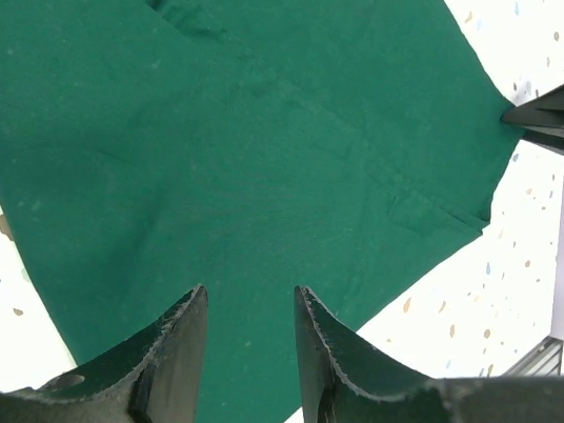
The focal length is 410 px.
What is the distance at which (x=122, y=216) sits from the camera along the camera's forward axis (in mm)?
243

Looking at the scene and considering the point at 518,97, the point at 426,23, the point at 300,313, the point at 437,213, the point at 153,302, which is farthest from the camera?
the point at 518,97

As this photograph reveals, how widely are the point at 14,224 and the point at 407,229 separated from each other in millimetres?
343

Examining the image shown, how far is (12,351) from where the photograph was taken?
22.3 cm

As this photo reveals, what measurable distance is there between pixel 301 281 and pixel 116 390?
275 mm

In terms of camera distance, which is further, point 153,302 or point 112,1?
point 153,302

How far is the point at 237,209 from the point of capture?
0.287 m

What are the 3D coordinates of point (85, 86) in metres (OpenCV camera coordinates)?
(-0.106, -0.067, 0.220)

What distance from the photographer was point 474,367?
569mm

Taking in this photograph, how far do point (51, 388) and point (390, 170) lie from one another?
0.366m

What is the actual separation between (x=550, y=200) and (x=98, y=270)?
67.5 cm

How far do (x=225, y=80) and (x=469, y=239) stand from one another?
365 millimetres

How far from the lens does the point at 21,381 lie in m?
0.228

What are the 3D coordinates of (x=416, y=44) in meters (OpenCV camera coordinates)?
(0.128, -0.159, 0.396)

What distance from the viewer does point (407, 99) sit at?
0.400 metres

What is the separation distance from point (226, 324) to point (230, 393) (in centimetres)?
6.2

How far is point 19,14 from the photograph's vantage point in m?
0.202

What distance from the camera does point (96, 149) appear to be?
0.744 feet

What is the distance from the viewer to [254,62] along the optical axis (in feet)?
0.947

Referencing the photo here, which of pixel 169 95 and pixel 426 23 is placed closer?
pixel 169 95

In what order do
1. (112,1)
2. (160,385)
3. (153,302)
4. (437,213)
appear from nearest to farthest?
1. (160,385)
2. (112,1)
3. (153,302)
4. (437,213)

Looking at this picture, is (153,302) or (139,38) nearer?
(139,38)

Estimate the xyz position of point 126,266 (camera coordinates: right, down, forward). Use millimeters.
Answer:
(-94, 33, 245)
